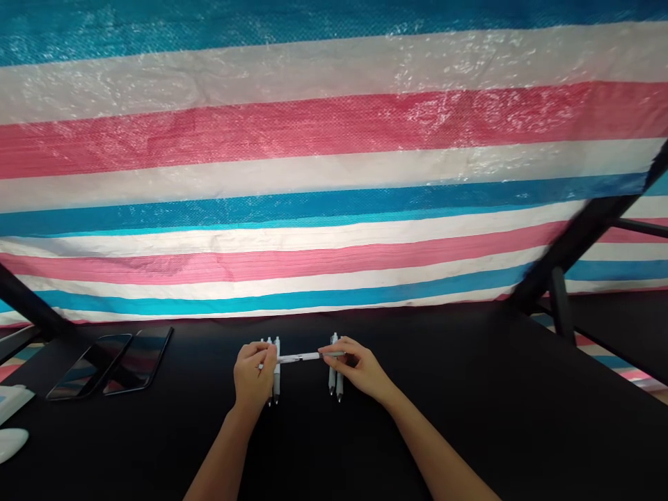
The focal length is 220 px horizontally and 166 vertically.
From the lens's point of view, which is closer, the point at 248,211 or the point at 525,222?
the point at 248,211

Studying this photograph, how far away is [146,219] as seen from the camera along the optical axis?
10.97 inches

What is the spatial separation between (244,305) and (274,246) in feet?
0.648

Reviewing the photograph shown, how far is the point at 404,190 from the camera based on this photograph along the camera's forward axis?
0.332 metres

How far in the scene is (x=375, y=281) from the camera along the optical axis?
0.453 m

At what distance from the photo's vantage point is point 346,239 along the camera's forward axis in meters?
0.371

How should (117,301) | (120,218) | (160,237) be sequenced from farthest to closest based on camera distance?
1. (117,301)
2. (160,237)
3. (120,218)

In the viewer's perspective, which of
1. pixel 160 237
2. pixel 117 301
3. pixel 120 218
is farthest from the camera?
pixel 117 301

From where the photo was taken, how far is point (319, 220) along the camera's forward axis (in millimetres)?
332

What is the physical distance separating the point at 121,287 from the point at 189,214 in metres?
0.262

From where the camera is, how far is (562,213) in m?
0.496

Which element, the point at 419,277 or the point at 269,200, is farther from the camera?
the point at 419,277

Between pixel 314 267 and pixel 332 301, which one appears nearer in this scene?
pixel 314 267

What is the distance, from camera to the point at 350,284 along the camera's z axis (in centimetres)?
44.3

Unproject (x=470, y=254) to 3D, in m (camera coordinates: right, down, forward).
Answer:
(0.257, 0.010, 0.483)

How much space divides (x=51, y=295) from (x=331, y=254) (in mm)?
650

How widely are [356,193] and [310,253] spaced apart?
0.147 metres

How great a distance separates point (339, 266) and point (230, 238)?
0.200 meters

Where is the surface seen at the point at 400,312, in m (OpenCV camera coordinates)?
(0.166, 0.212, 0.613)

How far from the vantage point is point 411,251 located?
1.418 ft

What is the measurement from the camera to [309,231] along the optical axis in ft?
1.126

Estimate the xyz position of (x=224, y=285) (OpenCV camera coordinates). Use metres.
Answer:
(-0.202, 0.086, 0.377)

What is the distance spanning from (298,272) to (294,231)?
10.4 cm
